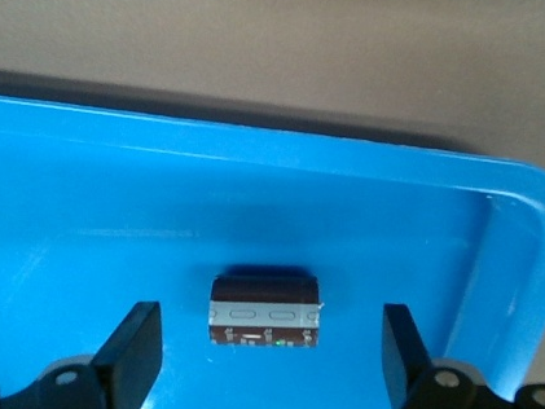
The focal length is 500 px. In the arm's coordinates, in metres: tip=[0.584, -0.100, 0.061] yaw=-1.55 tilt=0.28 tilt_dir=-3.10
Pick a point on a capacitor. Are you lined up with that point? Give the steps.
Capacitor: pixel (264, 309)
Spot straight below the gripper: (277, 237)
Offset right in the image ≈ -0.004 m
Offset up in the image ≈ -0.015 m
Image right, in the arm's axes = (cos(yaw), sin(yaw)) = (cos(-1.55), sin(-1.55)) = (0.021, -1.000)
Image up, in the arm's axes = (-sin(yaw), cos(yaw)) = (1.000, 0.021)
Move = offset right × image right + offset up × image up = -0.004 × (0.021, -1.000) + (-0.015) × (1.000, 0.021) = (-0.015, 0.004) m
Target = tip + move = (0.584, -0.100) + (-0.015, 0.004) = (0.569, -0.096) m
Length of the move = √((-0.015)² + 0.004²) = 0.016 m
Lined up (within 0.02 m)? 0.016 < 0.02, so yes
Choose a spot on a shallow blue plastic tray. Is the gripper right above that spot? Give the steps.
Shallow blue plastic tray: pixel (39, 211)
Spot straight below the gripper: (277, 237)
Offset right in the image ≈ -0.105 m
Offset up in the image ≈ 0.015 m
Image right, in the arm's axes = (cos(yaw), sin(yaw)) = (cos(-1.55), sin(-1.55)) = (0.021, -1.000)
Image up, in the arm's axes = (-sin(yaw), cos(yaw)) = (1.000, 0.021)
Move = offset right × image right + offset up × image up = -0.105 × (0.021, -1.000) + 0.015 × (1.000, 0.021) = (0.013, 0.105) m
Target = tip + move = (0.584, -0.100) + (0.013, 0.105) = (0.597, 0.005) m
Length of the move = √(0.013² + 0.105²) = 0.106 m
Lined up (within 0.02 m)? 0.106 ≥ 0.02, so no
